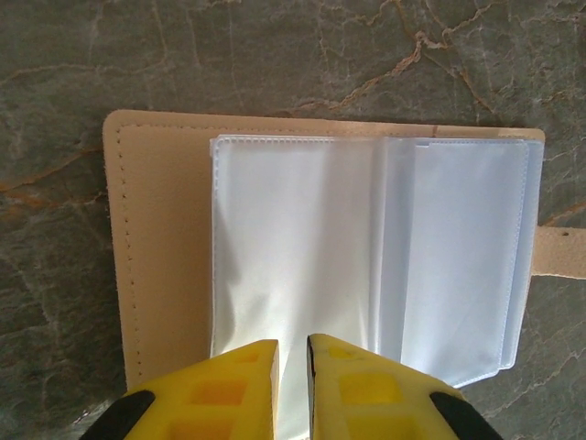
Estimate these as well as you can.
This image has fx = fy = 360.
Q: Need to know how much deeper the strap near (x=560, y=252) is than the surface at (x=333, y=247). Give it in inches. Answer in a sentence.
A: Subtracting the depth of the surface at (x=333, y=247) from that of the strap near (x=560, y=252) gives 1.8 in.
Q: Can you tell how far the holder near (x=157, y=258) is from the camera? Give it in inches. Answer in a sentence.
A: The holder near (x=157, y=258) lies at roughly 3.5 in from the camera.
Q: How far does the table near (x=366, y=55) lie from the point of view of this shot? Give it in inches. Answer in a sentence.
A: The depth of the table near (x=366, y=55) is 4.4 in.
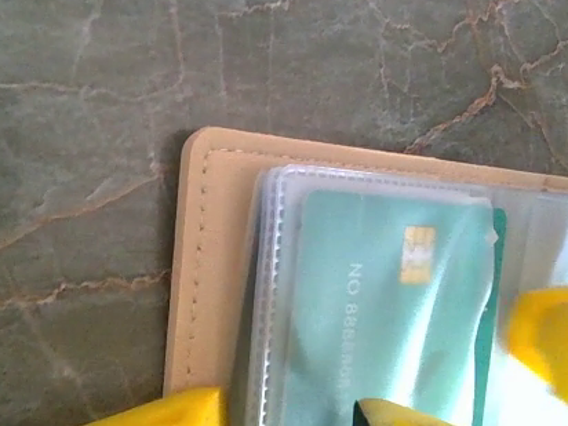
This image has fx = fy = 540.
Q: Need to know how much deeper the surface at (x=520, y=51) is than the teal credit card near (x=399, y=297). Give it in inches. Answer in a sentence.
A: Subtracting the depth of the teal credit card near (x=399, y=297) from that of the surface at (x=520, y=51) gives 1.4 in.
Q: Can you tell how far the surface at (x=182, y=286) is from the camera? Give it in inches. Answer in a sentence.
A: The surface at (x=182, y=286) lies at roughly 3.5 in from the camera.
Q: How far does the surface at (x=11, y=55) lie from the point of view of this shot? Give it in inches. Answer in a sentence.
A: The depth of the surface at (x=11, y=55) is 2.9 in.
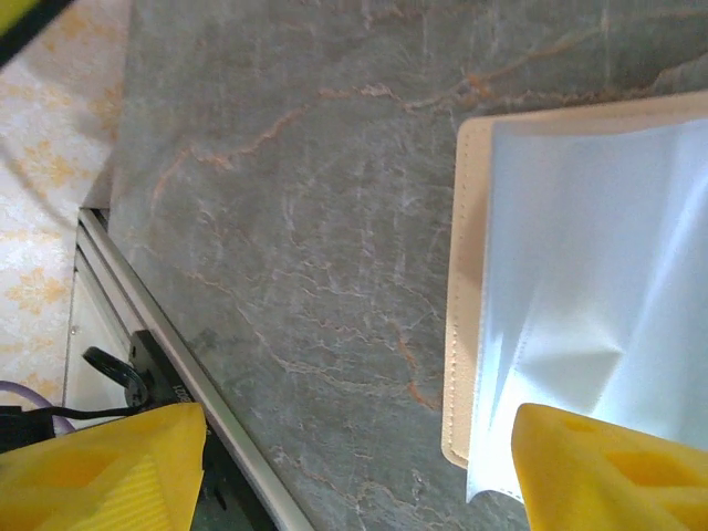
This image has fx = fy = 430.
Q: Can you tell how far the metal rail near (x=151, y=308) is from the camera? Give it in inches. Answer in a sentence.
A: The metal rail near (x=151, y=308) lies at roughly 13.2 in from the camera.
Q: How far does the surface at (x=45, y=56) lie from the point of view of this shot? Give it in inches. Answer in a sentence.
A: The depth of the surface at (x=45, y=56) is 15.4 in.
